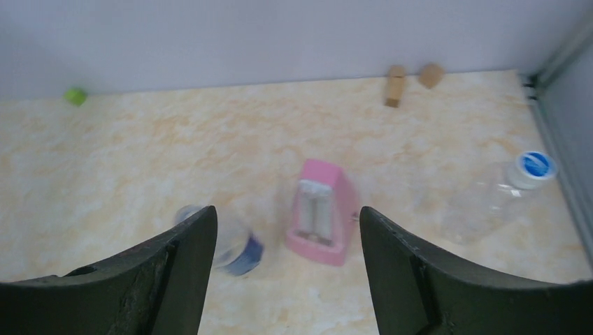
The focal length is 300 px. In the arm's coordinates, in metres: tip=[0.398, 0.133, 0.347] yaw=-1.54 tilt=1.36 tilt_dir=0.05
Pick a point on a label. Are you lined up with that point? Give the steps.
Label: pixel (241, 265)
Where the gripper would land if lowered vertically: (318, 290)
Gap right in the image: about -0.085 m
Gap up in the image: about 0.017 m
Image right, in the arm's axes = (cos(yaw), sin(yaw)) = (cos(-1.54), sin(-1.54)) = (0.031, -1.000)
Image up, in the arm's axes = (-sin(yaw), cos(yaw)) = (1.000, 0.031)
Move = gap right * image right + gap up * image up = -0.085 * (0.031, -1.000) + 0.017 * (1.000, 0.031) = (0.014, 0.086) m
Target = tip + move = (0.398, 0.133) + (0.014, 0.086) = (0.412, 0.219) m
Length of the move = sqrt(0.014^2 + 0.086^2) = 0.087 m
Lined up (within 0.02 m)? 0.087 >= 0.02, so no
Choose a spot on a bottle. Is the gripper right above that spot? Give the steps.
Bottle: pixel (489, 204)
Where the gripper would land if lowered vertically: (318, 290)
Gap right in the image: about 0.201 m
Gap up in the image: about 0.073 m
Image right, in the arm's axes = (cos(yaw), sin(yaw)) = (cos(-1.54), sin(-1.54)) = (0.031, -1.000)
Image up, in the arm's axes = (-sin(yaw), cos(yaw)) = (1.000, 0.031)
Move = gap right * image right + gap up * image up = 0.201 * (0.031, -1.000) + 0.073 * (1.000, 0.031) = (0.079, -0.199) m
Target = tip + move = (0.398, 0.133) + (0.079, -0.199) = (0.477, -0.066) m
Length of the move = sqrt(0.079^2 + (-0.199)^2) = 0.214 m
Lined up (within 0.02 m)? 0.214 >= 0.02, so no
